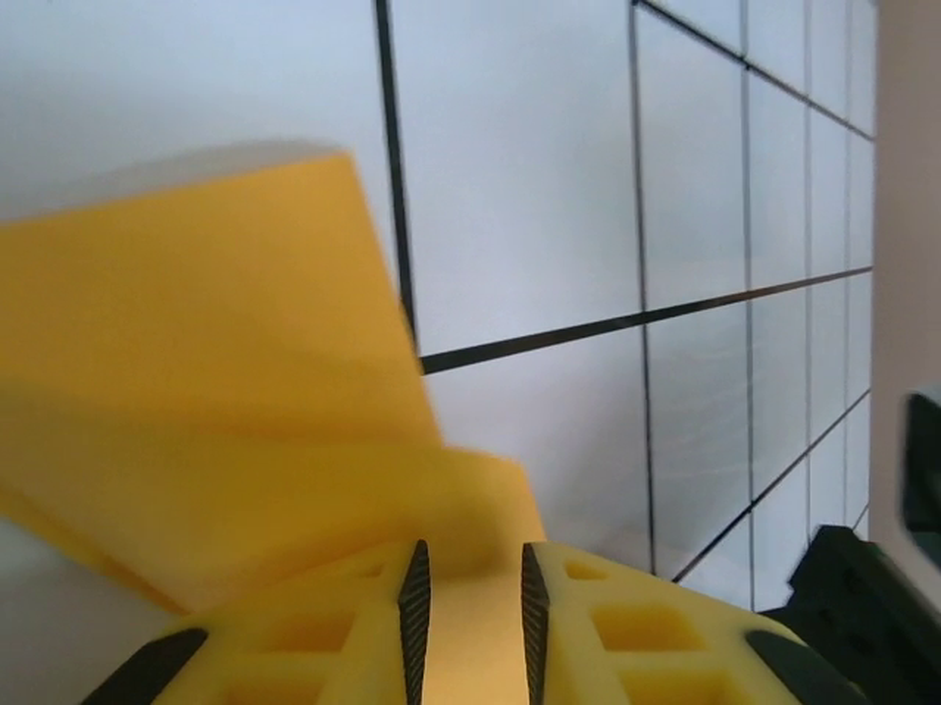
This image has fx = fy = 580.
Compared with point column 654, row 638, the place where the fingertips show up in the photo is higher.
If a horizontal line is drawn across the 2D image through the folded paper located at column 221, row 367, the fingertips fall below it.
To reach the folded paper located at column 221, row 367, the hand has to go left.
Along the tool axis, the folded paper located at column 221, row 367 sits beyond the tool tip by 12 millimeters.
